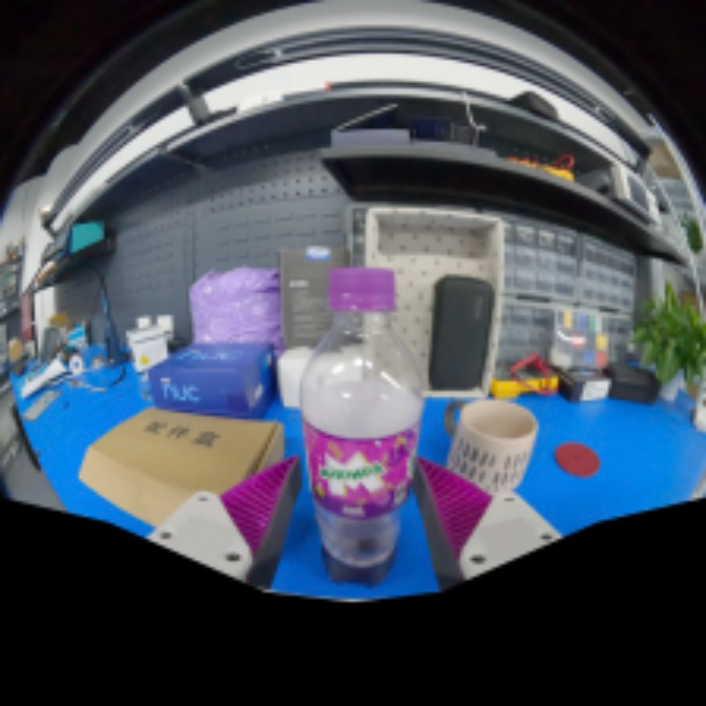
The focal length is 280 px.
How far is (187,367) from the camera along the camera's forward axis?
1.247 feet

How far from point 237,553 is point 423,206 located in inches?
30.06

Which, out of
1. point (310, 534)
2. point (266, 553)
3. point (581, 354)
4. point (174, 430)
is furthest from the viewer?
point (581, 354)

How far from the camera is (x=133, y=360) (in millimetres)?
650

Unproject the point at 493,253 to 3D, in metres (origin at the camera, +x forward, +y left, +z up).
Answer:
(0.442, -0.258, 0.182)

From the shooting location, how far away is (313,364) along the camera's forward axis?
0.120 meters

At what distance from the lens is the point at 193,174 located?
0.677 metres

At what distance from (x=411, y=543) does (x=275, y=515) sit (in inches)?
7.31

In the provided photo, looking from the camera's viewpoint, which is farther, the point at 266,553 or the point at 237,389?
the point at 237,389

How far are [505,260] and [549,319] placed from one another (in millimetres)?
180

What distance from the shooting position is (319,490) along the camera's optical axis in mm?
129

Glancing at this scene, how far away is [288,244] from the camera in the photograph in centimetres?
71.6

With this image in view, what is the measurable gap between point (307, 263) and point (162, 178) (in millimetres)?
819

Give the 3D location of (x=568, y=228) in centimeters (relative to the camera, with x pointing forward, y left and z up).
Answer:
(57.7, -66.0, 37.9)

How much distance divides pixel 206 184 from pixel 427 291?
2.569ft

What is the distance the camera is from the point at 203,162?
659mm

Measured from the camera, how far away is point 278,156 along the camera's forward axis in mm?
637

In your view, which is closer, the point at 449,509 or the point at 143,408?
the point at 449,509

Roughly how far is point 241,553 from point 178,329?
99.9 cm

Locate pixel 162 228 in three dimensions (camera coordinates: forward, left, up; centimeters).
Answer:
(74.8, 70.4, 45.4)

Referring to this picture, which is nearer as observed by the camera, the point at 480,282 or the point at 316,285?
the point at 480,282

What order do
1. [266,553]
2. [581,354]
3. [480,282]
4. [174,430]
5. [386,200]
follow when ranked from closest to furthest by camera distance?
[266,553], [174,430], [480,282], [581,354], [386,200]

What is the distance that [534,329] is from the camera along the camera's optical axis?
21.18 inches
